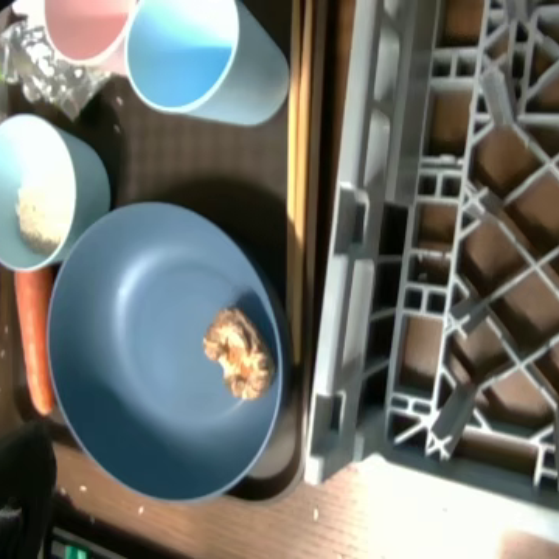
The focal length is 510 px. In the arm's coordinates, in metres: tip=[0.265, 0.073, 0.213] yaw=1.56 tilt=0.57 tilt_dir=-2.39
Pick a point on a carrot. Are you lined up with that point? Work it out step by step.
Carrot: pixel (33, 281)
Where the gripper would land: (465, 331)
Error right in the picture ≈ -0.344 m
Error up in the picture ≈ 0.021 m
Picture right, in the arm's axes = (cos(yaw), sin(yaw)) = (cos(1.56), sin(1.56)) = (0.011, 1.000)
Picture up, in the arm's axes = (-sin(yaw), cos(yaw)) = (-1.000, 0.011)
Move = error right × picture right + error up × picture up = -0.344 × (0.011, 1.000) + 0.021 × (-1.000, 0.011) = (-0.025, -0.344) m
Goal = tip + move = (0.265, 0.073) + (-0.025, -0.344) = (0.240, -0.271) m
Distance to move = √((-0.025)² + (-0.344)²) = 0.345 m
Lined up (within 0.02 m)? 0.345 ≥ 0.02, so no
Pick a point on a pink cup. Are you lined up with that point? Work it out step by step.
Pink cup: pixel (92, 31)
Where the gripper would land: (465, 331)
Error right in the picture ≈ -0.222 m
Error up in the picture ≈ 0.184 m
Picture right, in the arm's axes = (cos(yaw), sin(yaw)) = (cos(1.56), sin(1.56)) = (0.011, 1.000)
Picture up, in the arm's axes = (-sin(yaw), cos(yaw)) = (-1.000, 0.011)
Move = error right × picture right + error up × picture up = -0.222 × (0.011, 1.000) + 0.184 × (-1.000, 0.011) = (-0.186, -0.220) m
Goal = tip + move = (0.265, 0.073) + (-0.186, -0.220) = (0.079, -0.147) m
Distance to move = √((-0.186)² + (-0.220)²) = 0.288 m
Lined up (within 0.02 m)? 0.288 ≥ 0.02, so no
